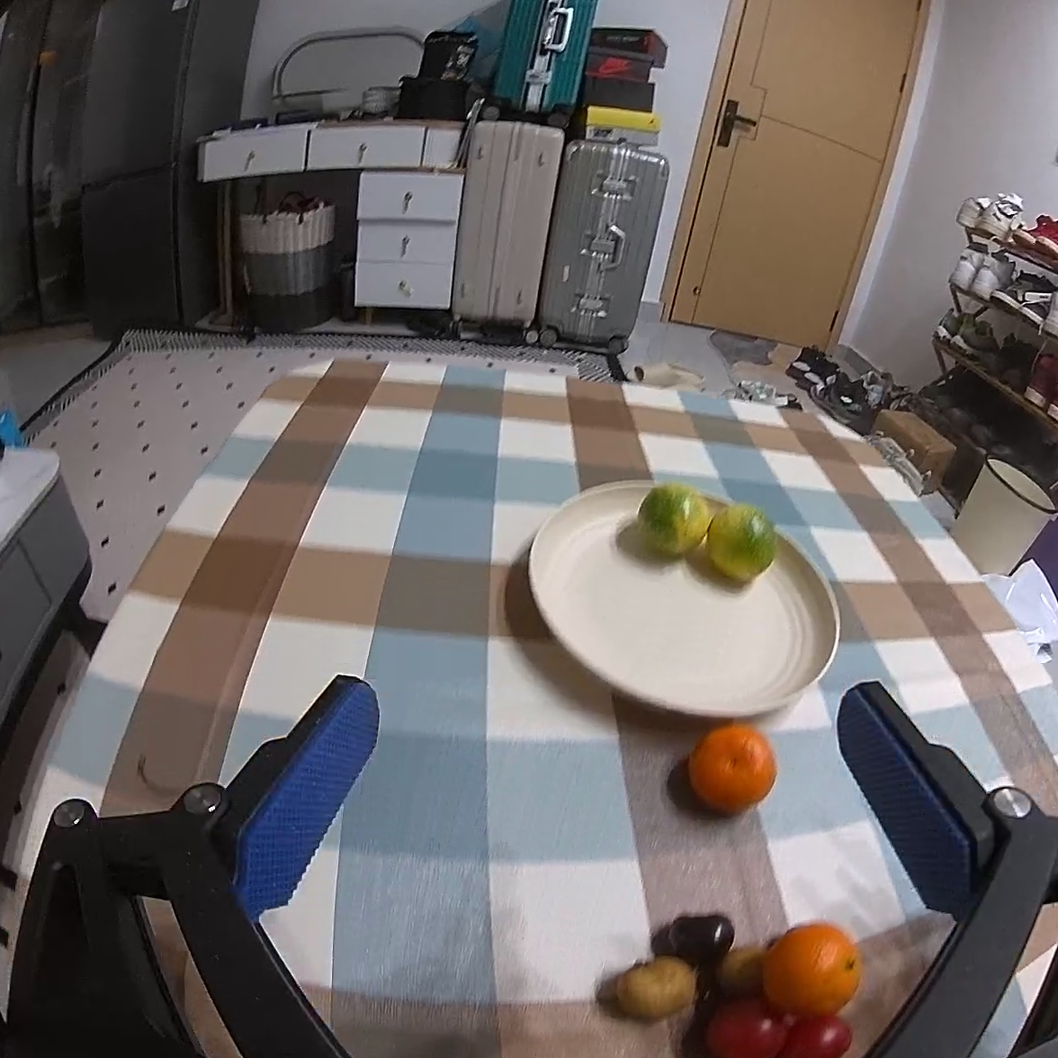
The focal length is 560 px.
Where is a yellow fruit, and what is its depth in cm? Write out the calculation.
Position in the image: (739, 536)
Edges: (721, 512), (761, 572)
Apparent span = sqrt((761 - 721)**2 + (572 - 512)**2) = 72 px
True span ~ 4.9 cm
Distance from the camera = focal length * true span / apparent span = 560 * 4.9 / 72 = 38.1 cm
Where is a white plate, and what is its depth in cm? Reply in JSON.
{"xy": [669, 633], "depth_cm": 33.5}
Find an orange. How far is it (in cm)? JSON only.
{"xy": [730, 767], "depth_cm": 23.6}
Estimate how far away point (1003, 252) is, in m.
1.324
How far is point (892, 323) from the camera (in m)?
2.270
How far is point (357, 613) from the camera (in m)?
0.300
